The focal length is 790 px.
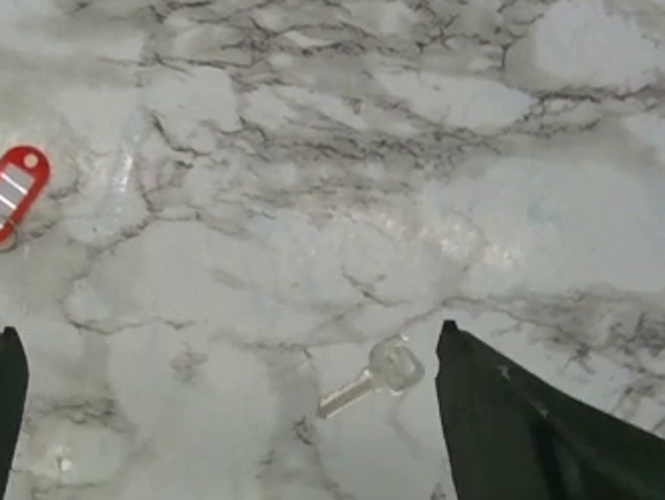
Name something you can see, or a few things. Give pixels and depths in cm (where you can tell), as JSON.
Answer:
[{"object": "key", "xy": [367, 378], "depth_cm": 36.8}, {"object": "tabletop", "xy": [216, 23], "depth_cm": 36.0}, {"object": "red keyring", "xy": [5, 194]}]

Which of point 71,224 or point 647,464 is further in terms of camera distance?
point 71,224

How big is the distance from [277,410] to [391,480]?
0.207 feet

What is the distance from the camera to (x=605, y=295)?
0.39 meters

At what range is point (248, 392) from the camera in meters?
0.36

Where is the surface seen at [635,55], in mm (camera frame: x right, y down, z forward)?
(148, -95, 401)

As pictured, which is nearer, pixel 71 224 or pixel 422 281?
pixel 71 224

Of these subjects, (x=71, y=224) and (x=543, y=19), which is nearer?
(x=71, y=224)

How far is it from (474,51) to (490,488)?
296 millimetres

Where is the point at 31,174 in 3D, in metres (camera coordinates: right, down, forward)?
(-0.134, -0.034, 0.340)

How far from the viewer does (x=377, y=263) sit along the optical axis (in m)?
0.37

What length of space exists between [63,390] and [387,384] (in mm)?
147

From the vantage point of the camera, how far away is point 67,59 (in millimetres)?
347

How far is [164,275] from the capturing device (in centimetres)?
35.2

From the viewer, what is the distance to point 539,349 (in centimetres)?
38.5

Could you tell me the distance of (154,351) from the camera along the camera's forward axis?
35.0 centimetres

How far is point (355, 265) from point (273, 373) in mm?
63

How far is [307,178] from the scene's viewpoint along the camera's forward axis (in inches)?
14.41
